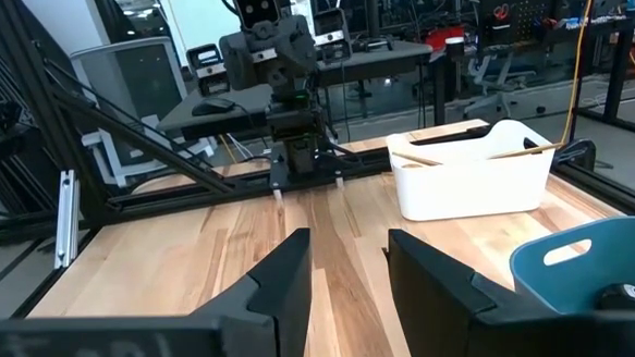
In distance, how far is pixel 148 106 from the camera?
1.838 metres

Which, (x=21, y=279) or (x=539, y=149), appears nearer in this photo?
(x=539, y=149)

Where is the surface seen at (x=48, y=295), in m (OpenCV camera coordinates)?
(-0.342, 0.149, 0.446)

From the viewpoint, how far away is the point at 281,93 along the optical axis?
543mm

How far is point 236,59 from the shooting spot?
377 millimetres

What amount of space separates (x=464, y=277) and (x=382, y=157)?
0.580 meters

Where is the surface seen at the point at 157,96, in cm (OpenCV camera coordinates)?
(-83.9, -43.1, 185.3)

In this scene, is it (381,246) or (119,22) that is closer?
(381,246)

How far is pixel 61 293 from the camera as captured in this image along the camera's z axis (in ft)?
1.457

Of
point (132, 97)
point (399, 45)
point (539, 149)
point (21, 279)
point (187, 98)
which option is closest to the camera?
point (539, 149)

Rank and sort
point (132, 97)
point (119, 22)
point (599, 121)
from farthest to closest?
point (119, 22)
point (599, 121)
point (132, 97)

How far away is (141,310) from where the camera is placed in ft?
1.294

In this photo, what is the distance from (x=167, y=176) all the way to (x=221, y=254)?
35.8cm

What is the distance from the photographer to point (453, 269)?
7.6 centimetres

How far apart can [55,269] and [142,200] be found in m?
0.171

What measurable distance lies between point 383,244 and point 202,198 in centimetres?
33.0

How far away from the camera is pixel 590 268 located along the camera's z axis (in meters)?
0.293

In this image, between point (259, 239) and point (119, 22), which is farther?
point (119, 22)

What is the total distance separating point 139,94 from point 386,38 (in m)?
1.344

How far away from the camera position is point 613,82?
2632mm

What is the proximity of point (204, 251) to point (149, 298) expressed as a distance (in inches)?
3.63

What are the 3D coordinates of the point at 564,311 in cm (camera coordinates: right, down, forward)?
(20.9, 11.3, 29.4)

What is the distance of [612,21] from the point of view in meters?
2.155
